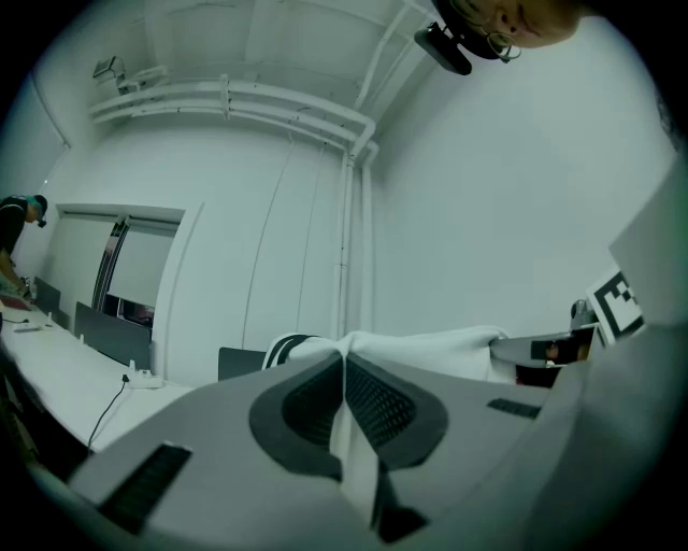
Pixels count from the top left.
Between pixel (427, 260) and the dark panel at (242, 362), the one more in the foreground is the dark panel at (242, 362).
The depth at pixel (276, 163) is 110.5 centimeters.
Looking at pixel (369, 157) and pixel (464, 227), the camera sits closer to pixel (464, 227).
In camera coordinates, pixel (459, 322) has a depth of 71.1 centimeters.
Between pixel (276, 163) and the dark panel at (242, 362), the distance is 141.3 centimeters.
Seen from the camera, pixel (374, 228) lies at a depth of 132.8 centimeters.
The picture puts pixel (339, 195) at a depth of 120.1 centimeters.
